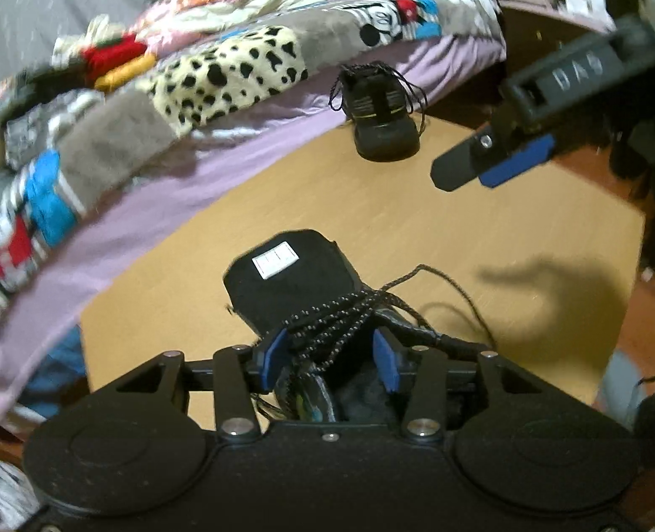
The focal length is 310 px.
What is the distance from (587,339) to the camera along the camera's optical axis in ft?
0.65

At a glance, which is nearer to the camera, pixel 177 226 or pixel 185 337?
pixel 185 337

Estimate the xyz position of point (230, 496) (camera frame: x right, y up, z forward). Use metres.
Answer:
(-0.016, -0.039, 0.040)

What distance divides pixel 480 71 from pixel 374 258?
3.313 feet

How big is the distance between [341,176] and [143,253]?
0.33m

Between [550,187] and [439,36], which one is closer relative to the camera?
[550,187]

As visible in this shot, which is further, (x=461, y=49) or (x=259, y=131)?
(x=461, y=49)

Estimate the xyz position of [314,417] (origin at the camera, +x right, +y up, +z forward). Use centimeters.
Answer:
(-0.7, -8.0, 15.2)

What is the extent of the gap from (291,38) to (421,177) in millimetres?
369

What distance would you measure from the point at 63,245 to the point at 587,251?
68.7 centimetres

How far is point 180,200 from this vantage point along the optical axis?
0.45 metres

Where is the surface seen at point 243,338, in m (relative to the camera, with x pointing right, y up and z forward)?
(-0.078, -0.067, 0.279)

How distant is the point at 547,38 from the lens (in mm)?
652

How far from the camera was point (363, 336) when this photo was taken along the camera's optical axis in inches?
7.11

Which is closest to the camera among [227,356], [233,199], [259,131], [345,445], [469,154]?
[345,445]

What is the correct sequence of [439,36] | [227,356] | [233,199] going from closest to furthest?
[227,356], [233,199], [439,36]

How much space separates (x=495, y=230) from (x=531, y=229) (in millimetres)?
45

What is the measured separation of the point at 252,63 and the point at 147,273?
15.04 inches

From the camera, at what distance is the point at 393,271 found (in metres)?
0.29

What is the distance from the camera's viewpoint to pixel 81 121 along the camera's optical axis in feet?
1.22

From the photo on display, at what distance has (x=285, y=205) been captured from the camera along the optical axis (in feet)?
1.29

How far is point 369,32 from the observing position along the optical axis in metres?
0.55

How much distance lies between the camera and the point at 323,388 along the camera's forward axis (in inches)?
5.91
